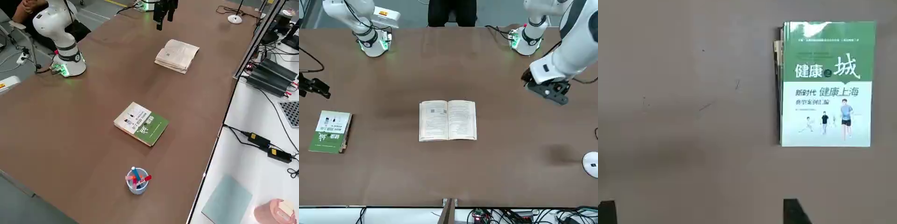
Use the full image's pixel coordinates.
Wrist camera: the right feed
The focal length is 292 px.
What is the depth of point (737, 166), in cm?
61.6
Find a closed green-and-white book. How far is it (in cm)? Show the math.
Position in the image: (826, 83)
Endpoints: (825, 22), (825, 146)
Apparent size = 146 - 22 = 124 px
Actual size ≈ 24.0 cm
Distance = focal length × actual size / apparent size = 292 × 24.0 / 124 = 56.5 cm
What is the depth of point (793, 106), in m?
0.565
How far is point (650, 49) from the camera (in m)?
0.591
